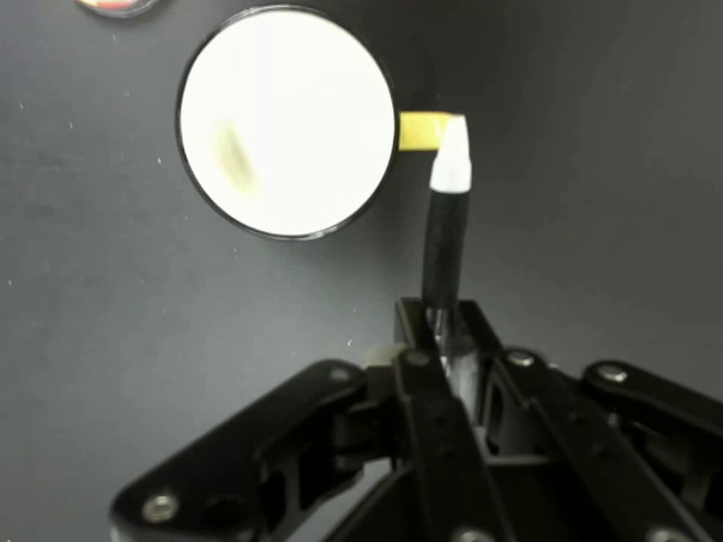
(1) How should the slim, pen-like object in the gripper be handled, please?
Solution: Hold it firmly by its dark body and avoid pressing hard on its pale tip.
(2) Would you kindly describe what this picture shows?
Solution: A black mechanical gripper holds a slim dark object with a white tip over a dark grey surface, near a round white object with a dark rim and a small yellow piece beside it.
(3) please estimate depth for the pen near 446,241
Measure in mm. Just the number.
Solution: 154
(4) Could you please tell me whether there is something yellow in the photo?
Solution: Yes, there is.
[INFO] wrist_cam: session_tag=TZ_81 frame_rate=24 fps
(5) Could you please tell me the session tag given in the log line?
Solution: TZ_81
